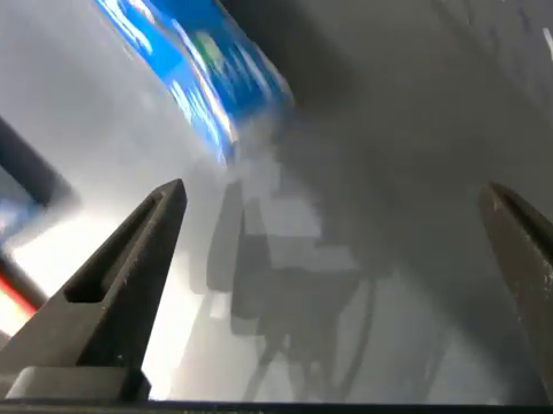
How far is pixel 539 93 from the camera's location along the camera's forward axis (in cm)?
23.9

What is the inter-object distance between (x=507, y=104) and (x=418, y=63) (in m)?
0.07

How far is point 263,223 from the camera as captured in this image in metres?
0.20

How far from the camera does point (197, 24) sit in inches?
6.82

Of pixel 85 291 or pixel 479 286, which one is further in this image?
pixel 479 286

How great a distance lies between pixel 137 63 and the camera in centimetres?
21.2

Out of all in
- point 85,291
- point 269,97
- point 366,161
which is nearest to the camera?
point 85,291

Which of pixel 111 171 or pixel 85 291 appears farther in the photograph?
pixel 111 171

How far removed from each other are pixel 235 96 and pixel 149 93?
0.06m

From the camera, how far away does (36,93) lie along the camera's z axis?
203 millimetres

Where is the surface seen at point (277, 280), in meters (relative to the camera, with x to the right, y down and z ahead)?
(0.001, 0.038, 0.198)

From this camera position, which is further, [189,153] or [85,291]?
[189,153]

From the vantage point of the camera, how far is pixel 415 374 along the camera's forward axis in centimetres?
20.4

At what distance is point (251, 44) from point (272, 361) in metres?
0.16

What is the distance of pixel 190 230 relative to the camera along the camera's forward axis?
195mm

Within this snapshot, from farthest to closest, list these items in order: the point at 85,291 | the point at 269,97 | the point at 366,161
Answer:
the point at 366,161
the point at 269,97
the point at 85,291

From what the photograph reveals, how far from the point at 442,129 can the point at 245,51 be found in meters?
0.13

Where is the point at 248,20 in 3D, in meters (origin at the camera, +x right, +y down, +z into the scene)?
(-0.016, -0.109, 0.221)

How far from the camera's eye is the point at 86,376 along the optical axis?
2.61 inches

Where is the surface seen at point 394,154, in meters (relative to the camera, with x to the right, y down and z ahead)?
(0.071, -0.031, 0.223)

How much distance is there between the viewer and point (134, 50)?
21.3cm

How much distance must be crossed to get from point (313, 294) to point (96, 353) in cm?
13.7

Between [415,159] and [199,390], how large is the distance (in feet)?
0.57
